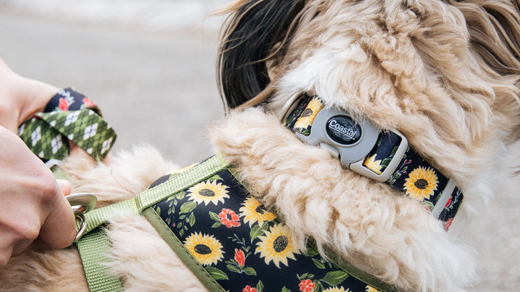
Physically, the metal d-ring is about 3.2 cm in length.
From the image, the width of the gray plastic buckle seen at (352,142) is estimated at 3.2 cm.
